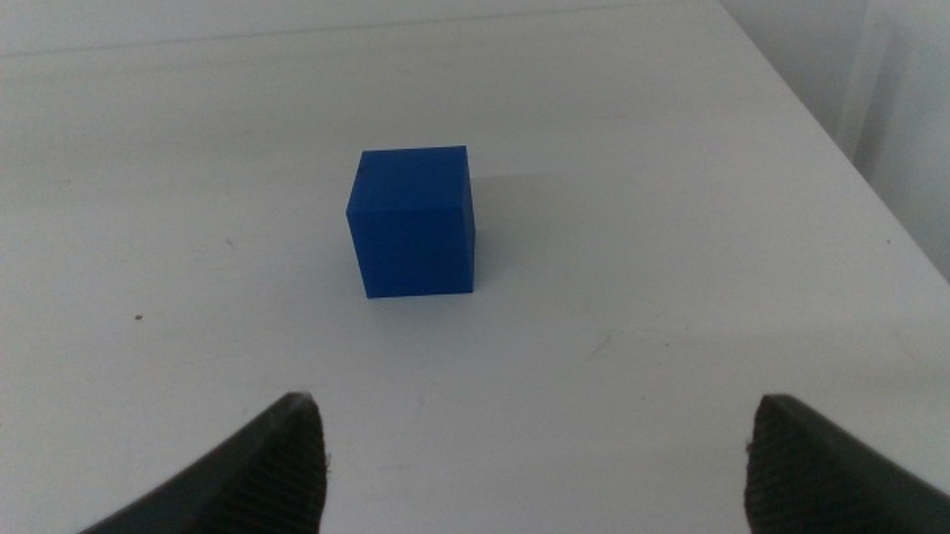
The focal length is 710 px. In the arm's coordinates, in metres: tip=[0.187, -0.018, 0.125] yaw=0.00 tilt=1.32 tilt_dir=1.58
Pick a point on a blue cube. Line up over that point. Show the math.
Blue cube: pixel (412, 226)
Spot straight below the gripper: below the picture
Error right in the picture ≈ -0.048 m
Error up in the picture ≈ 0.179 m
Picture right, in the arm's axes = (cos(yaw), sin(yaw)) = (cos(0.00), sin(0.00)) = (1.000, 0.000)
Picture up, in the arm's axes = (-sin(yaw), cos(yaw)) = (0.000, 1.000)
Move = error right × picture right + error up × picture up = -0.048 × (1.000, 0.000) + 0.179 × (0.000, 1.000) = (-0.048, 0.179) m
Target = tip + move = (0.187, -0.018) + (-0.048, 0.179) = (0.139, 0.161) m
Length of the move = √((-0.048)² + 0.179²) = 0.185 m
Already lined up (within 0.02 m)? 0.185 ≥ 0.02, so no
